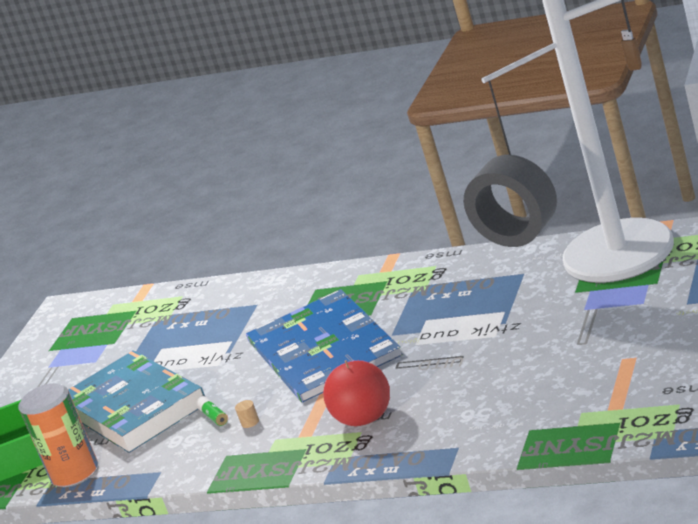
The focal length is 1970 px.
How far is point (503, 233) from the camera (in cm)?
252.7
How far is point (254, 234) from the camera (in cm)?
466.9
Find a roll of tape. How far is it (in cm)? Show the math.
Pixel: (523, 184)
Edges: (483, 234), (538, 165)
Size in pixels = √((538 - 483)² + (234 - 165)²) = 88 px
Physical size ≈ 11.7 cm
Distance = focal length × physical size / size in pixels = 1970 × 11.7 / 88 = 261.9 cm
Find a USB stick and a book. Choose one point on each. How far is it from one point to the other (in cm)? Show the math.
USB stick: at (631, 51), depth ≈ 245.2 cm
Book: at (321, 342), depth ≈ 263.6 cm
Difference in the image plane ≈ 53.7 cm
Depth difference = 263.6 - 245.2 = 18.4 cm
Straight-line distance = √(difference in the image plane² + depth difference²) = √(53.7² + 18.4²) = 56.8 cm
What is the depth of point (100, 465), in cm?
254.7
